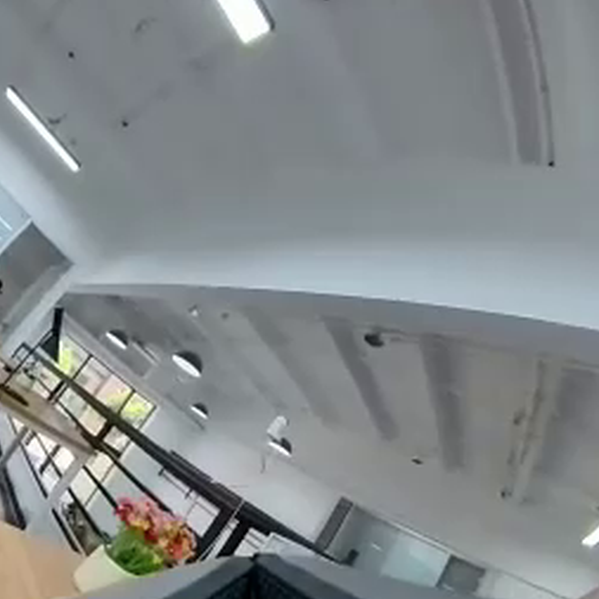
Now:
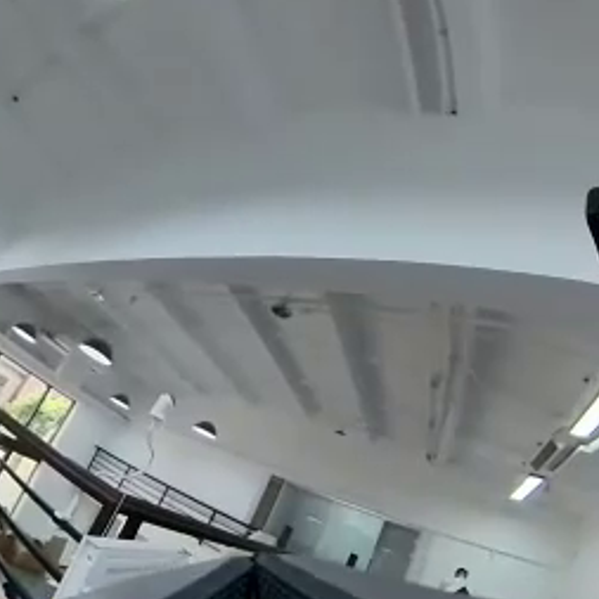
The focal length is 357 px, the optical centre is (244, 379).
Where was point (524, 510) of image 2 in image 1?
[595, 557]
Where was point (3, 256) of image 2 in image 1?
[107, 270]
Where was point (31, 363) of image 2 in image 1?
[119, 367]
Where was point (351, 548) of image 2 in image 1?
[412, 578]
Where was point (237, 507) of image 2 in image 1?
[304, 526]
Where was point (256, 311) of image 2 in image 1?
[344, 335]
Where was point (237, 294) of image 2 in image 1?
[327, 320]
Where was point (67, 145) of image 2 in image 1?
[173, 170]
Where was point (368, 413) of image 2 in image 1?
[445, 444]
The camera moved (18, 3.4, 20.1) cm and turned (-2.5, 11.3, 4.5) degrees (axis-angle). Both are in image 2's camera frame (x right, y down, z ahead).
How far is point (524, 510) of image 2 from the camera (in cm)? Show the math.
Same point in image 1: (595, 557)
Lens distortion: too large to triangulate
Estimated depth ≈ 494.0 cm
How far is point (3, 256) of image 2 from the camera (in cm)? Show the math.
Same point in image 1: (107, 270)
Lens distortion: too large to triangulate
Estimated depth ≈ 375.9 cm
